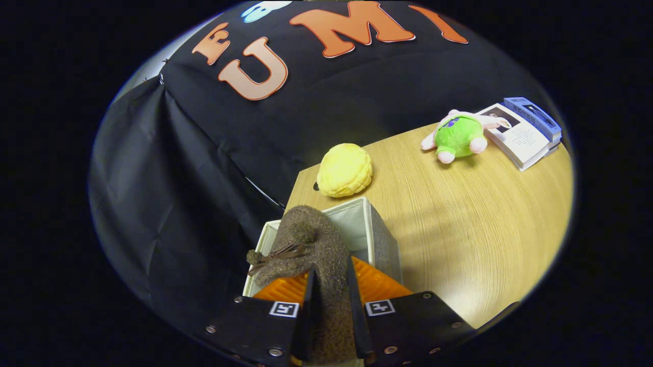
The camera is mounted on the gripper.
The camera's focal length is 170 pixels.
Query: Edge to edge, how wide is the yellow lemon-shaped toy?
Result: around 13.8 cm
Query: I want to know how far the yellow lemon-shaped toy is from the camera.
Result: around 40.0 cm
